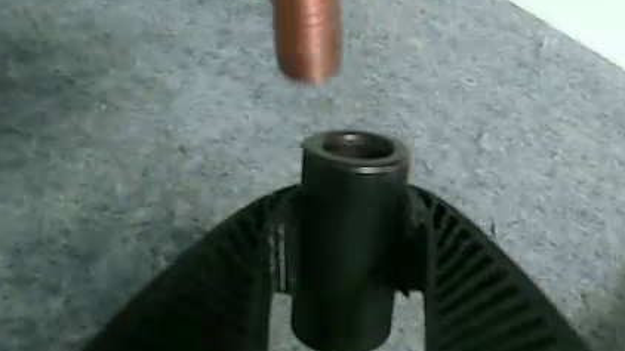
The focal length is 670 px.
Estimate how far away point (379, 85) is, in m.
0.34
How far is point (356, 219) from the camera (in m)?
0.11
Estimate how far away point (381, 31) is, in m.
0.38
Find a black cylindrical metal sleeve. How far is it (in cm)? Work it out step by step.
Pixel: (353, 194)
Edge pixels: (296, 240), (395, 245)
Size in the image = sqrt((395 - 296)^2 + (245 - 240)^2) = 99 px
True size ≈ 1.7 cm
Depth = focal length * true size / size in the image = 670 * 1.7 / 99 = 11.5 cm
